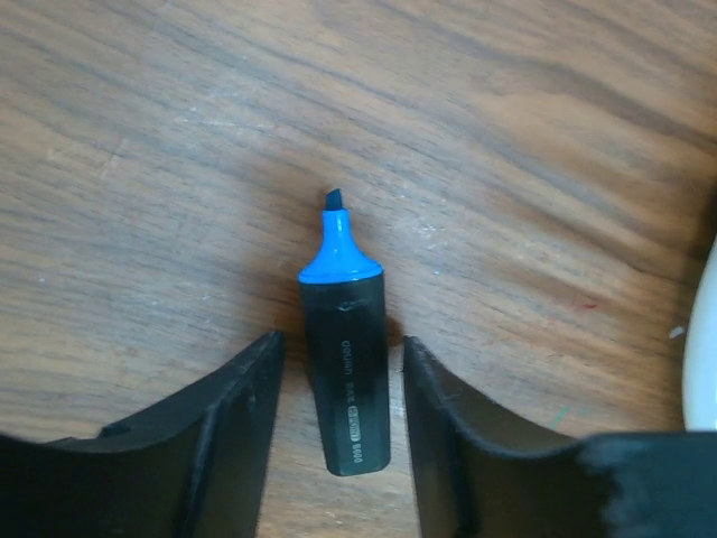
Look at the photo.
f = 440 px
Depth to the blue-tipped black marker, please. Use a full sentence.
The blue-tipped black marker appears at a camera distance of 5.1 inches.
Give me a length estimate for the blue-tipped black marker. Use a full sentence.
Lengthwise, the blue-tipped black marker comes in at around 3.7 inches.
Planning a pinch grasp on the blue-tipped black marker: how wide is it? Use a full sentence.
The breadth of the blue-tipped black marker is about 1.0 inches.
